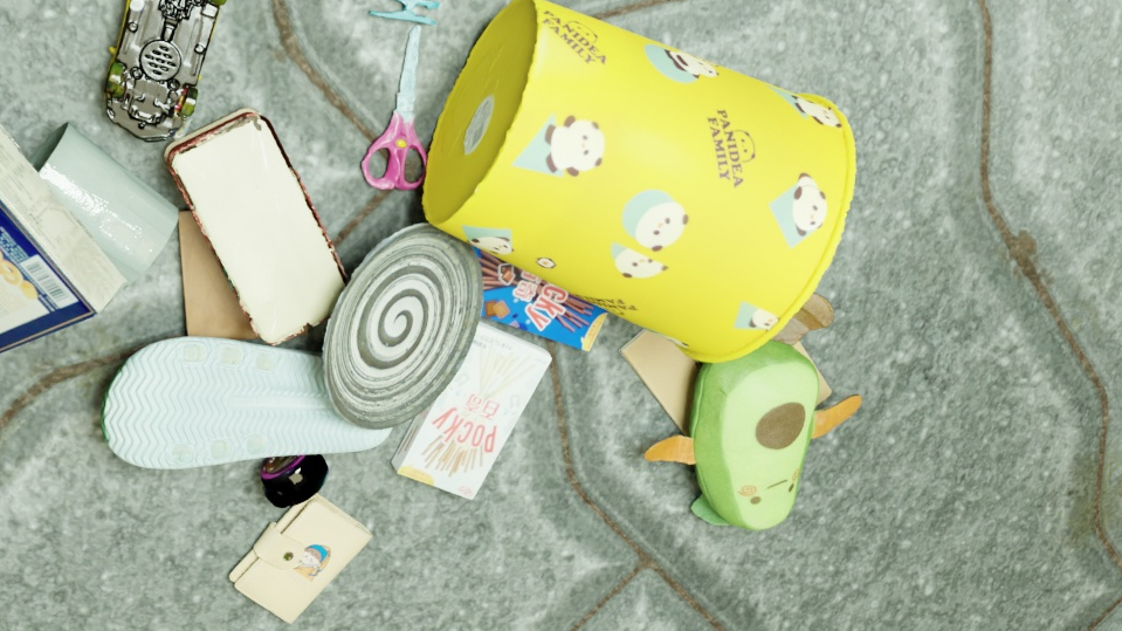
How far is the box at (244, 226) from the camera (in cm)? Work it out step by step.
Edge pixels: (208, 124), (315, 325)
Actual size ≈ 17.5 cm
Size in the image = √((315 - 208)² + (325 - 124)²) = 228 px
Focal length ≈ 1070 px
Depth = focal length · actual size / size in the image = 1070 · 17.5 / 228 = 82.1 cm
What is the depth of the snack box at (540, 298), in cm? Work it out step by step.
Edge pixels: (479, 258), (607, 317)
Actual size ≈ 12.4 cm
Size in the image = √((607 - 479)² + (317 - 258)²) = 141 px
Depth = focal length · actual size / size in the image = 1070 · 12.4 / 141 = 94.1 cm
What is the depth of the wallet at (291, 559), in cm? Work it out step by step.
Edge pixels: (340, 509), (253, 601)
Actual size ≈ 11.7 cm
Size in the image = √((340 - 253)² + (601 - 509)²) = 127 px
Depth = focal length · actual size / size in the image = 1070 · 11.7 / 127 = 98.6 cm
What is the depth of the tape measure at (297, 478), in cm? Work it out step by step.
Edge pixels: (258, 472), (328, 472)
Actual size ≈ 6.0 cm
Size in the image = 328 - 258 = 70 px
Depth = focal length · actual size / size in the image = 1070 · 6.0 / 70 = 91.7 cm
